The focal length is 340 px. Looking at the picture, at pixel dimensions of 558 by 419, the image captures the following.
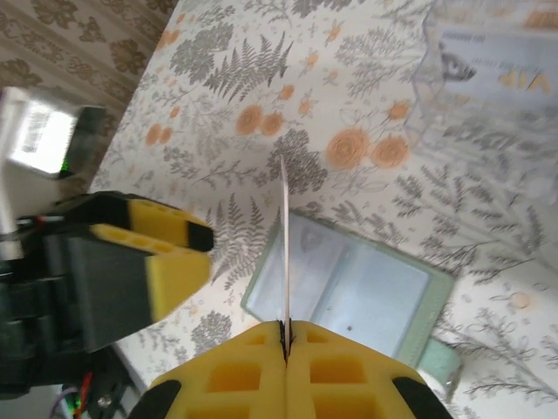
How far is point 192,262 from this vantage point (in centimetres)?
18.2

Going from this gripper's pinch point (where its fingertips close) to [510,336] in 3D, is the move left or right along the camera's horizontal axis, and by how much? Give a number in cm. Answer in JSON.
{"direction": "right", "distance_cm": 13.2}

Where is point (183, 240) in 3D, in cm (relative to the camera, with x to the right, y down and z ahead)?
(-6.8, 2.2, 23.6)

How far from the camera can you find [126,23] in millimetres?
658

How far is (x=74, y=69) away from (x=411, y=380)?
0.75 m

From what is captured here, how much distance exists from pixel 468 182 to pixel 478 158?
18 mm

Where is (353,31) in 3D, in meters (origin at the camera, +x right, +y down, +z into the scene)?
(0.073, -0.181, 0.345)

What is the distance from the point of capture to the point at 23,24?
55.3 cm

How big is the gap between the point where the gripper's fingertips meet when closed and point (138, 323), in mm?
106

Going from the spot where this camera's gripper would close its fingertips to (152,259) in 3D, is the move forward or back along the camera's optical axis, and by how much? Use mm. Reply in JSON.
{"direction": "forward", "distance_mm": 70}

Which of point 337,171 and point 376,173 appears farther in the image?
point 337,171

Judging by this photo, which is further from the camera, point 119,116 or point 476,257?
point 119,116

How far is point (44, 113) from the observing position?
16.5 centimetres

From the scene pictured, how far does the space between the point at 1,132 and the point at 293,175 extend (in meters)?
0.23

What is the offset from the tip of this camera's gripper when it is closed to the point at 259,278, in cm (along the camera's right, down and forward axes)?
(-2.2, 2.9, 22.6)

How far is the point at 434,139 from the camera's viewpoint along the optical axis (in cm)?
25.9

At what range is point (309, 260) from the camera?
0.28m

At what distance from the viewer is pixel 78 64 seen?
2.036 ft

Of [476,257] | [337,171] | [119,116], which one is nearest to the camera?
[476,257]

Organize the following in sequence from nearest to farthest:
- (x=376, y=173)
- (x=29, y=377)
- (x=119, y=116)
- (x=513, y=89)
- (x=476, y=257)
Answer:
(x=513, y=89), (x=476, y=257), (x=376, y=173), (x=29, y=377), (x=119, y=116)

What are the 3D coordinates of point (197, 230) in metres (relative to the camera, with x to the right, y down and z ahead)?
(-0.058, 0.015, 0.237)

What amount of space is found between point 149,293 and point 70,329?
47mm

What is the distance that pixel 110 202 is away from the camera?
22.5 cm

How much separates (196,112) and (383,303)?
37.1 cm

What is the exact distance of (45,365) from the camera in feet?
1.29

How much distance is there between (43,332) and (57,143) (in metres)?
0.09
